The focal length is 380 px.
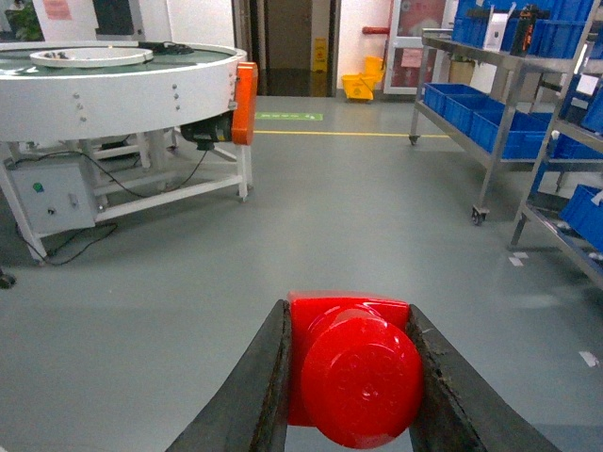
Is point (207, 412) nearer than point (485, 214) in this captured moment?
Yes

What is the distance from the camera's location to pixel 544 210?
6.197ft

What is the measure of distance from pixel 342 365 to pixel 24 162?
6.580 ft

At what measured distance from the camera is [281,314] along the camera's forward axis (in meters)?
0.08

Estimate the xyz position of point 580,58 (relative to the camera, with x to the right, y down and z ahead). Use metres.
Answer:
(1.103, -0.713, 1.509)

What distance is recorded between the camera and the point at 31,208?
166.4 centimetres

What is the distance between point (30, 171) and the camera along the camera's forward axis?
5.222ft

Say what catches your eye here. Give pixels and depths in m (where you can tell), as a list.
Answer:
- shelf (513, 113)
- red block (353, 378): 0.074 m

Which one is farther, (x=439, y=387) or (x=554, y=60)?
(x=554, y=60)

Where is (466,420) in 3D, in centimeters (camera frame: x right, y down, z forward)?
(2.7, 3.1, 6.3)

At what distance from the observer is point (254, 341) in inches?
2.96

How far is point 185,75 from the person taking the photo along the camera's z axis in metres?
1.67

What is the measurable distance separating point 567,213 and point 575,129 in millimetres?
389

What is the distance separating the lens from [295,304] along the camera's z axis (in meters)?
0.09

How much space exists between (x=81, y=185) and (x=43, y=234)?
305mm

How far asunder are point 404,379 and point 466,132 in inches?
104.42

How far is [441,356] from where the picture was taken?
72mm

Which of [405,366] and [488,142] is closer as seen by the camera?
[405,366]
